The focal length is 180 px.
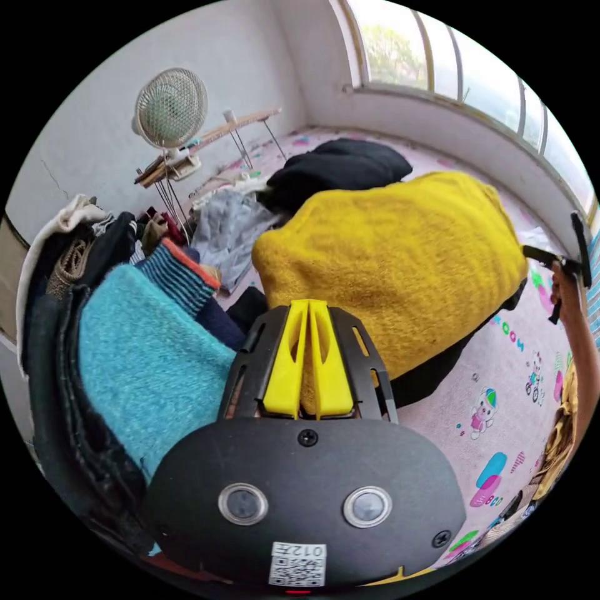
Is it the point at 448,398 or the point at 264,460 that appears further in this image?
the point at 448,398

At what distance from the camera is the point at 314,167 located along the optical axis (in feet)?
1.404

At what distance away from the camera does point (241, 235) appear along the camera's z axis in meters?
0.580

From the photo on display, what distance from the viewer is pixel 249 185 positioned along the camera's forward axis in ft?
2.035

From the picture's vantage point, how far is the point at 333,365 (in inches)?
3.08

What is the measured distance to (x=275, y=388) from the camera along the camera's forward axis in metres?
0.068

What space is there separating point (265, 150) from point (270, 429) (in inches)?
65.10

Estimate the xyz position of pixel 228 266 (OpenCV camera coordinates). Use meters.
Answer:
(-0.244, -0.126, 0.538)

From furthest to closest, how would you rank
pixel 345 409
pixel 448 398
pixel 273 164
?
1. pixel 273 164
2. pixel 448 398
3. pixel 345 409

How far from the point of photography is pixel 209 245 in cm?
55.9

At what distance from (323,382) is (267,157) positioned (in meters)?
1.432

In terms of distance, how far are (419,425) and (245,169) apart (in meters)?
1.505

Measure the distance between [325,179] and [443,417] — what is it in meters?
0.689

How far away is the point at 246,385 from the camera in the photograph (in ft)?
0.223

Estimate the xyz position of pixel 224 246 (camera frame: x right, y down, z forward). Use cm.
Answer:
(-27.7, -20.5, 56.1)

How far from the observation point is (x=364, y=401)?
0.206ft

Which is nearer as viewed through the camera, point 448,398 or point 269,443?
point 269,443

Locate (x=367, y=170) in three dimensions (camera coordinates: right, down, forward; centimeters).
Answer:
(20.8, -43.4, 44.9)

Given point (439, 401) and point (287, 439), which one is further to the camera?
point (439, 401)

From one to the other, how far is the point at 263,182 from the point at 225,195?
192 millimetres

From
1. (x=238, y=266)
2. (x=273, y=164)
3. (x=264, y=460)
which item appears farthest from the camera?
(x=273, y=164)

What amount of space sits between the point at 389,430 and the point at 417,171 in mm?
1130

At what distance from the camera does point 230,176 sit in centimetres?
91.8
